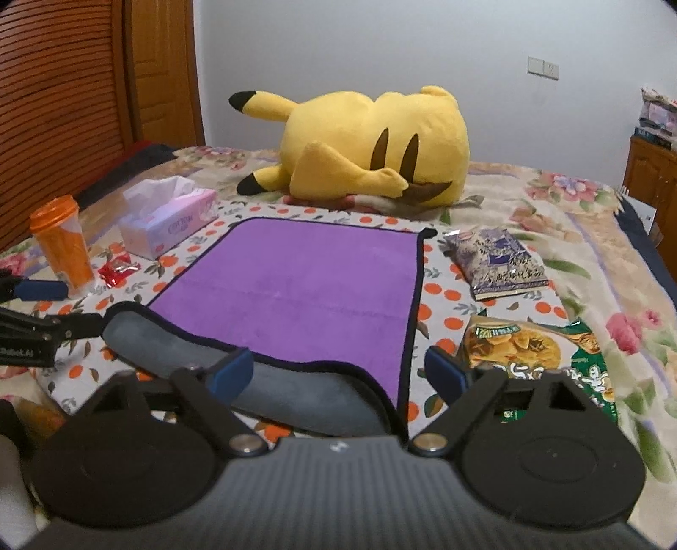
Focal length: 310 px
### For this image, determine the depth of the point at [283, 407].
About 20.7 cm.

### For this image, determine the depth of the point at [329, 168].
About 49.5 cm.

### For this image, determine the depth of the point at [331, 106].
About 54.0 cm.

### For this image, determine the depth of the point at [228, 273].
About 37.0 cm.

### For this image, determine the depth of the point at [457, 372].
About 10.3 cm.

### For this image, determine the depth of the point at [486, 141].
About 133.5 cm.

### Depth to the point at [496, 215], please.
About 54.9 cm.

